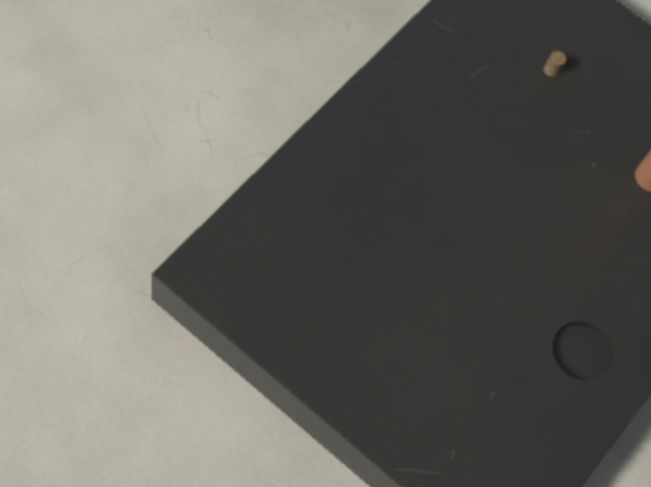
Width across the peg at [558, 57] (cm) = 0.4
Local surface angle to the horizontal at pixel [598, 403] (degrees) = 0
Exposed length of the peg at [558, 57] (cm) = 0.6
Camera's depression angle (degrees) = 65
